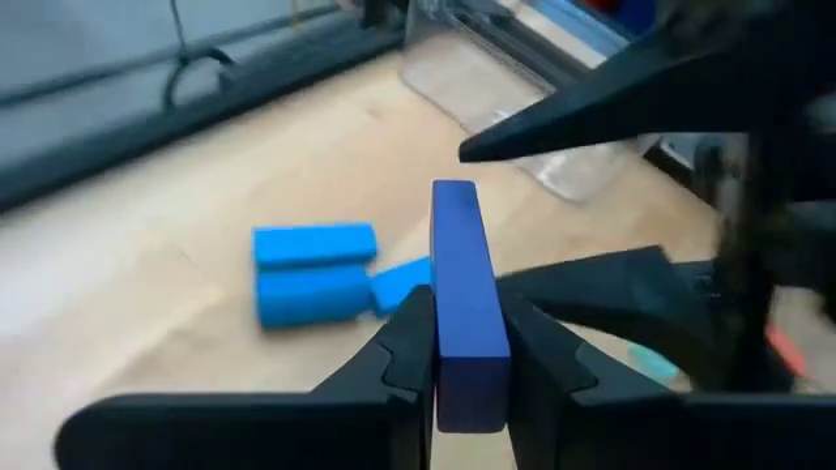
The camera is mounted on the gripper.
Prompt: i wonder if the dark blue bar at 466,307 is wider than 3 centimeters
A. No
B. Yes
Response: A. No

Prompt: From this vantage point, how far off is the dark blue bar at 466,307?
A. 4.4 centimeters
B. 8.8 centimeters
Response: B. 8.8 centimeters

